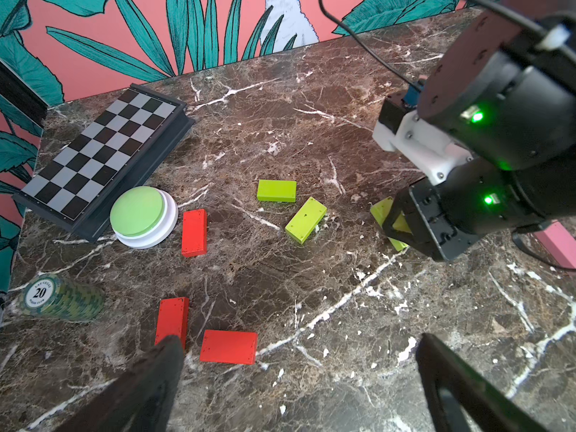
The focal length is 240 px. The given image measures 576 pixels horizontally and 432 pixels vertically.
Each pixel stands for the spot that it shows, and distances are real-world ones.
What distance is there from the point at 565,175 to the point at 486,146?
0.05 meters

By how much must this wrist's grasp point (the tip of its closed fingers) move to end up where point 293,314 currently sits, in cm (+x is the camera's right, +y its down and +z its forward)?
(0.3, 6.5, 20.5)

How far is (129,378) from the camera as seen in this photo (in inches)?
2.91

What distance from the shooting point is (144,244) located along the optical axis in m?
0.34

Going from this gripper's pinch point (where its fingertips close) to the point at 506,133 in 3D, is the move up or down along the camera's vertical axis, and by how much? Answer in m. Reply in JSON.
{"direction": "up", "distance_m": 0.086}

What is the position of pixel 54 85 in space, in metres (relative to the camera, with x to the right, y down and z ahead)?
(-0.462, -0.242, 0.493)

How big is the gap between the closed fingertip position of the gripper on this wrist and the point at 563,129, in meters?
0.15

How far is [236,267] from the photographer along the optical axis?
0.33m

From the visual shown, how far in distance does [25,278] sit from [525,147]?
54.0 centimetres

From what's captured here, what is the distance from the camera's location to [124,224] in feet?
1.09

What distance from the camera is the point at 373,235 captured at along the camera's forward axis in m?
0.33

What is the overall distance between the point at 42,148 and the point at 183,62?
11.84 inches

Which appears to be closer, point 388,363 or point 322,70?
point 388,363

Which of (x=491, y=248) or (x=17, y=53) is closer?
(x=491, y=248)

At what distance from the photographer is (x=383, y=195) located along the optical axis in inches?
14.22

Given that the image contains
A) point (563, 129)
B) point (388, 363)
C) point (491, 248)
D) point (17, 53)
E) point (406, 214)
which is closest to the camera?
point (563, 129)

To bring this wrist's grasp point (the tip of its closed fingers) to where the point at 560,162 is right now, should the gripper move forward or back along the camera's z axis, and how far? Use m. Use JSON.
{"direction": "forward", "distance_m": 0.028}

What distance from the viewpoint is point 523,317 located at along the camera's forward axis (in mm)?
279

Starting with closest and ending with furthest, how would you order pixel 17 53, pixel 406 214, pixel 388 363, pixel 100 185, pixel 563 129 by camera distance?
pixel 563 129
pixel 406 214
pixel 388 363
pixel 100 185
pixel 17 53

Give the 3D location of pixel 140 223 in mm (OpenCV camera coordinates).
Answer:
(-196, 9, 331)

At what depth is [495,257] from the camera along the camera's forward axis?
310mm

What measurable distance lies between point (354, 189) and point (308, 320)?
0.19 m

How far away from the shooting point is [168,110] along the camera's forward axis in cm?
41.3

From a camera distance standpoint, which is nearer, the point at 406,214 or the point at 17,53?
the point at 406,214

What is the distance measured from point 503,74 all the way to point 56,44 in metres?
0.65

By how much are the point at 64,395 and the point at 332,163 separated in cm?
43.1

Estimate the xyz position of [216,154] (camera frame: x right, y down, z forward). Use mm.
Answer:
(-121, -98, 416)
